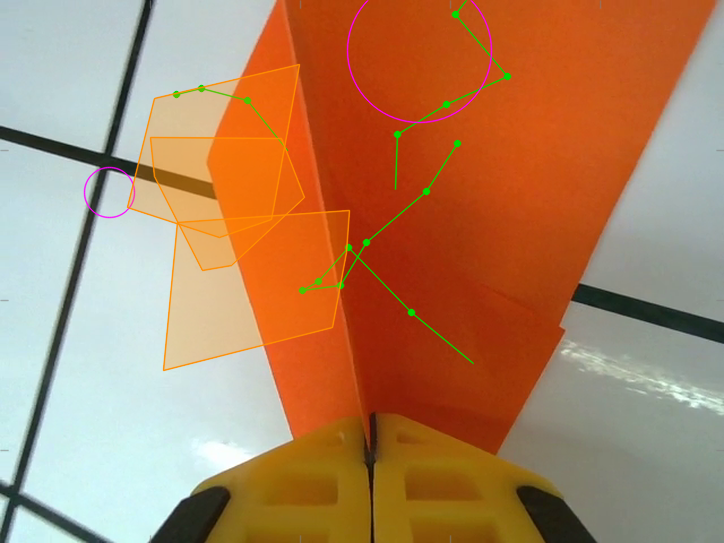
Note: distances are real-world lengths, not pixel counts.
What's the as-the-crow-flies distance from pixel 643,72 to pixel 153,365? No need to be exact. 133 millimeters
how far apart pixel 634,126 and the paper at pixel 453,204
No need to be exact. 39 millimeters
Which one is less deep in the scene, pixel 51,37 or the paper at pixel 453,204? the paper at pixel 453,204
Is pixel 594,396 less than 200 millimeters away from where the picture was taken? yep
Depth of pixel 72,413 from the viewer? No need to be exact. 125 millimeters
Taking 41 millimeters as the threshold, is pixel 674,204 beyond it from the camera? yep
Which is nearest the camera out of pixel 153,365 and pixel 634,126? pixel 634,126
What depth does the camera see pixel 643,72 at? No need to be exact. 89 millimeters
